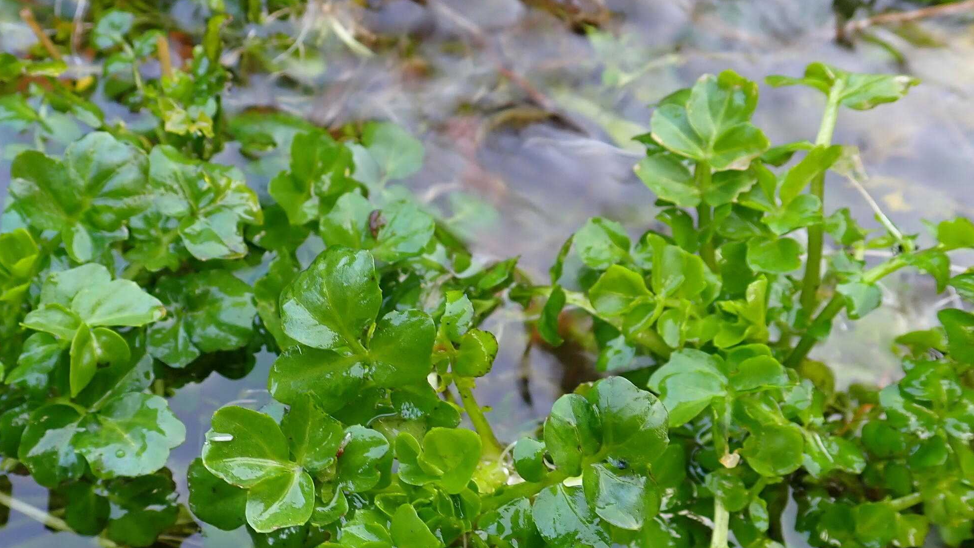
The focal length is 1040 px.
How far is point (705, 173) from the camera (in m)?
0.244
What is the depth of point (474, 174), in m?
0.320
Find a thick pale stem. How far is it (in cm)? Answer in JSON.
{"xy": [820, 194], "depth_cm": 24.9}
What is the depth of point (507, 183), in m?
0.319
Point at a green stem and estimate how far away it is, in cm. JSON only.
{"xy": [100, 541], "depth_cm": 24.8}
